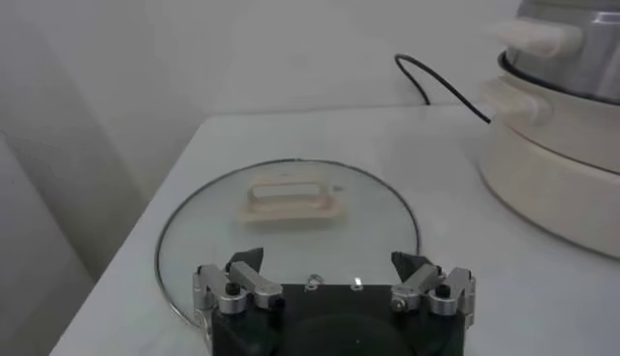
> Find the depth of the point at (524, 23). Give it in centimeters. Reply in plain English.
From where the picture was taken, the point at (524, 23) is about 28.5 cm away.
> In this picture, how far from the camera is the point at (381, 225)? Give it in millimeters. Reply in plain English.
In this image, the depth of the point at (381, 225) is roughly 350 mm.
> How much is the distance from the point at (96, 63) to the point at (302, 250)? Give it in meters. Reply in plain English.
The distance of the point at (96, 63) from the point at (302, 250) is about 0.521 m.
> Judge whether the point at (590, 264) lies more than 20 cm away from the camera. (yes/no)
Yes.
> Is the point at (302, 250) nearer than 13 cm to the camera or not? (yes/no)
No.
